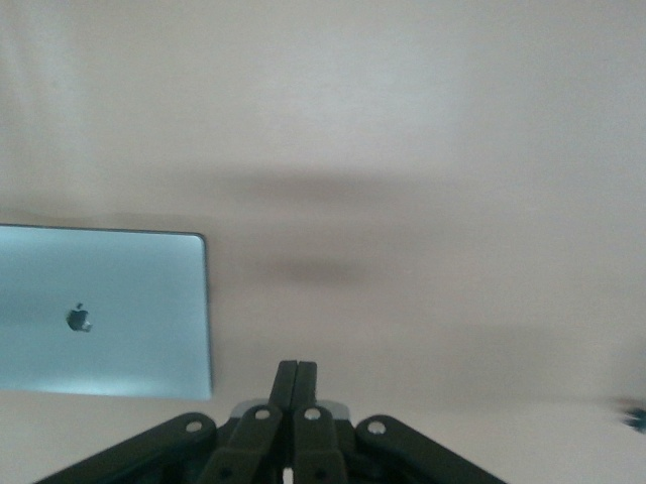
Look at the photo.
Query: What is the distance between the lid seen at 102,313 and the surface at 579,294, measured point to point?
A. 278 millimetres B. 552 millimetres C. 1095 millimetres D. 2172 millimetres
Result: B
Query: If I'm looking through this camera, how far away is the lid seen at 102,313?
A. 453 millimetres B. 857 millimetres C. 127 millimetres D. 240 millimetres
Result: A
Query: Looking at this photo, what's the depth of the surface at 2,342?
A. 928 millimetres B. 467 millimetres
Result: B
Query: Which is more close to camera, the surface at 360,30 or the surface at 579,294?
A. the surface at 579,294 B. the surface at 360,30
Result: B
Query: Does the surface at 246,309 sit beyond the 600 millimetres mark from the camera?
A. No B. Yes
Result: A
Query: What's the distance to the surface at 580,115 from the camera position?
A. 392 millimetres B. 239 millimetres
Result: A
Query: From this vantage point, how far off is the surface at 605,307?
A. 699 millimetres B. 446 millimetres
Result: B
